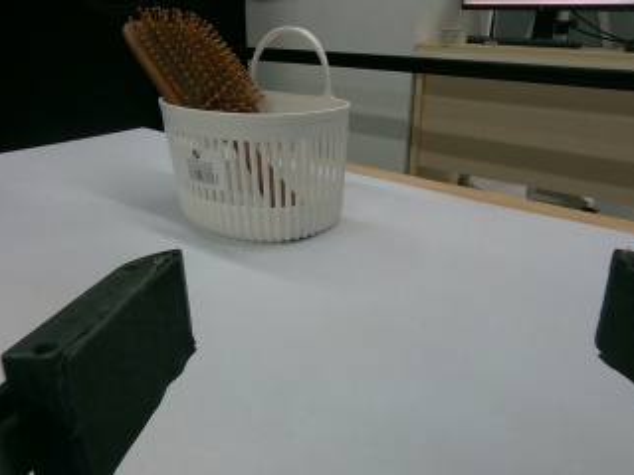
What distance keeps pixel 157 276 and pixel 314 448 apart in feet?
0.416

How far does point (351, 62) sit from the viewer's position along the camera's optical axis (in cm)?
124.3

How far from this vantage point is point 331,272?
12.03 inches

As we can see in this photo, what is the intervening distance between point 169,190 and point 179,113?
153 mm

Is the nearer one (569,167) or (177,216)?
(177,216)

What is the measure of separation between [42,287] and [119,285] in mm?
256

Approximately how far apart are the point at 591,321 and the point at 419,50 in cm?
133.1

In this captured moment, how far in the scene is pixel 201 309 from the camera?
267 millimetres

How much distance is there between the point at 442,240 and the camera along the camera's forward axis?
0.350m

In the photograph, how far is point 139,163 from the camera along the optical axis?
550 millimetres

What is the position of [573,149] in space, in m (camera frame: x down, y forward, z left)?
(-0.270, 1.249, -0.786)

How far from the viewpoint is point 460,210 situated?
0.411 meters

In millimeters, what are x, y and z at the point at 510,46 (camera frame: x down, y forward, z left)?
(-622, 1343, -629)

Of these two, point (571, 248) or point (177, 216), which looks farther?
point (177, 216)

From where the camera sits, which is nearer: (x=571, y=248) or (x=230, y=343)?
(x=230, y=343)

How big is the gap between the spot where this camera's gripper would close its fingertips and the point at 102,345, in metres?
0.068

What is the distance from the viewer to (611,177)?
47.93 inches

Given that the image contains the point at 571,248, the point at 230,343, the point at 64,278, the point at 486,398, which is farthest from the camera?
the point at 571,248

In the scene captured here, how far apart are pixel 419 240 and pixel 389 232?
2.7cm

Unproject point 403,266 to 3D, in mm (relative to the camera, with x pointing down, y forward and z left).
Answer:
(21, 312, -64)

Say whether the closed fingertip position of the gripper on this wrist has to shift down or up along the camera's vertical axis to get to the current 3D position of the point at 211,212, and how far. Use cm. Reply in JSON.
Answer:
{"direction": "up", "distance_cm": 2.6}

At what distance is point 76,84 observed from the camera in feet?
3.211

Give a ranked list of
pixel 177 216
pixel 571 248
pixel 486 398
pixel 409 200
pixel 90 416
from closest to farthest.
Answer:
pixel 90 416 < pixel 486 398 < pixel 571 248 < pixel 177 216 < pixel 409 200

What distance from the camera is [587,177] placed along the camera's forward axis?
1.259m

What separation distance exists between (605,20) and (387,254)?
6.112ft

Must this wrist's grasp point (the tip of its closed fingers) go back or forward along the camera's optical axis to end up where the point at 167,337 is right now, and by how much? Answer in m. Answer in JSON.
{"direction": "back", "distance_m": 0.026}

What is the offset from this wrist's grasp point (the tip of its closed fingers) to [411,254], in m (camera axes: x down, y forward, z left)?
(0.007, 0.218, -0.055)
